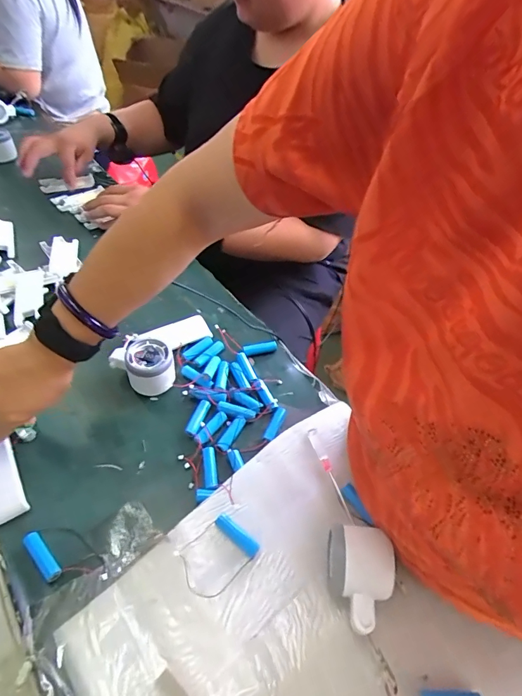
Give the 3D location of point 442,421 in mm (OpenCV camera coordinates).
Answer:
(102, 42, 230)

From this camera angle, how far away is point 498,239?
19.2 cm

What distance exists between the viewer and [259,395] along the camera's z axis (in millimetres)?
528

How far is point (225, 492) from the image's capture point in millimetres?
427

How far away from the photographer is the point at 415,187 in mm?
203

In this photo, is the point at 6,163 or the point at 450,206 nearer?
the point at 450,206

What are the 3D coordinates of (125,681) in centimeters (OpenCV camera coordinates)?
(-10.9, 26.7, 32.8)

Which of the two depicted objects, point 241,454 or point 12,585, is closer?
point 12,585

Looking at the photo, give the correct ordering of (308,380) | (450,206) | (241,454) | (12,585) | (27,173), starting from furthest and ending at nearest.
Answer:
(27,173) > (308,380) > (241,454) > (12,585) > (450,206)

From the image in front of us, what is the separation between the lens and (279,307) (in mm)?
863

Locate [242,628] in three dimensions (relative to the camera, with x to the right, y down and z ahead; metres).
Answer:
(-0.016, 0.247, 0.360)

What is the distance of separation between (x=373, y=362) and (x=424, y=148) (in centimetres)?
12.1

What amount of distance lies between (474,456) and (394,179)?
152 millimetres

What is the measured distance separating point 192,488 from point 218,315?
270 mm

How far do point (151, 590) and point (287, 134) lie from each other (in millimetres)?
389

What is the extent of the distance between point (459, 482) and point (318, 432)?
263 mm

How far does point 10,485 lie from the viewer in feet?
1.41

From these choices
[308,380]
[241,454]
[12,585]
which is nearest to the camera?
[12,585]

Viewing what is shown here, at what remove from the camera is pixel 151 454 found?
476 mm

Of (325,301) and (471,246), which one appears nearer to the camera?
(471,246)

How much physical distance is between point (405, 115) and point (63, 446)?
472 mm

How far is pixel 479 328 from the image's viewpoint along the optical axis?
0.20 m

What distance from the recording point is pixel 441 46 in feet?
0.55
